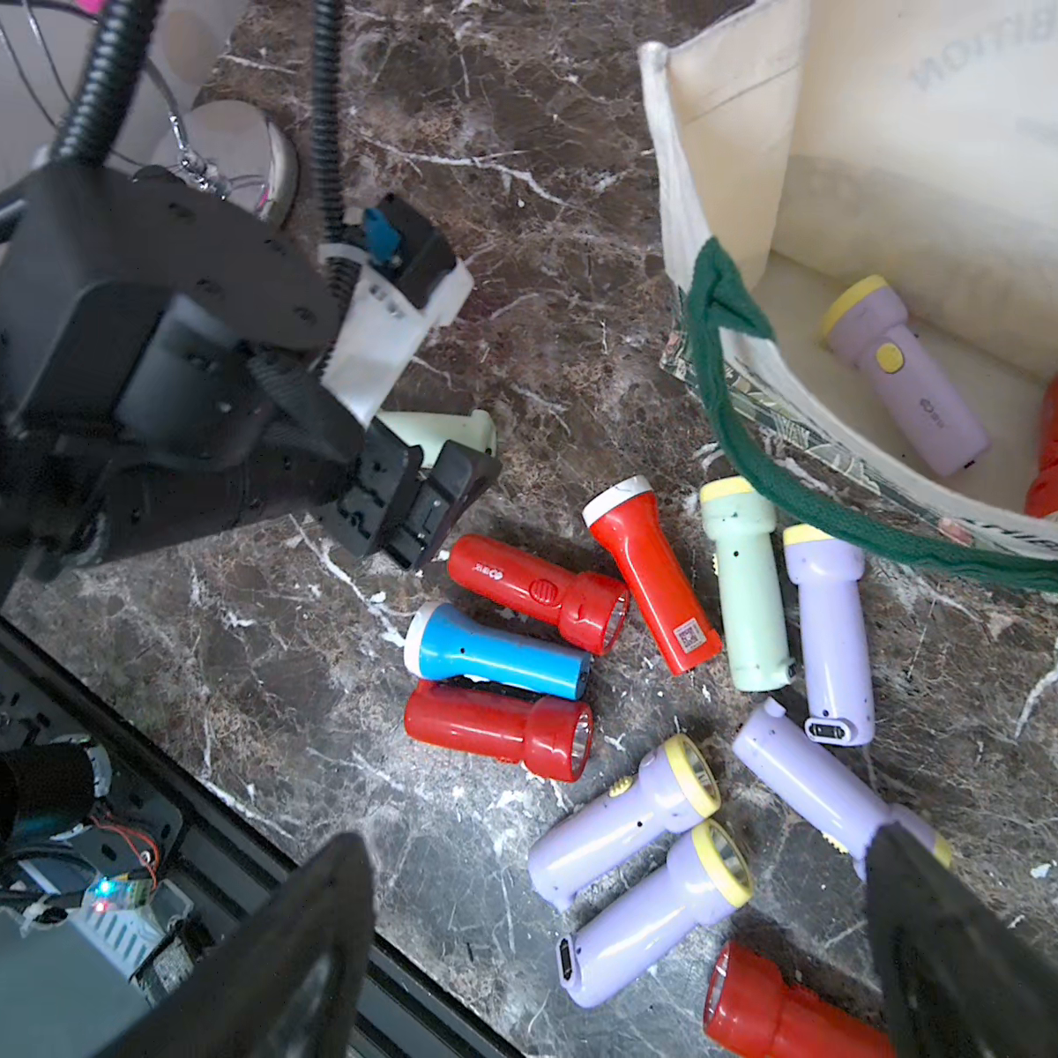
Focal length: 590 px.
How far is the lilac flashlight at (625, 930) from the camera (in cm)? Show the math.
Real size ≈ 12.4 cm
Endpoints: (560, 976), (739, 852)
Apparent size = √((739 − 560)² + (976 − 852)²) = 218 px
Depth = focal length × real size ÷ apparent size = 590 × 12.4 ÷ 218 = 33.6 cm
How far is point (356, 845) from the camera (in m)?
0.094
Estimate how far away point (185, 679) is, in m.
0.462
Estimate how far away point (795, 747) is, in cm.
33.8
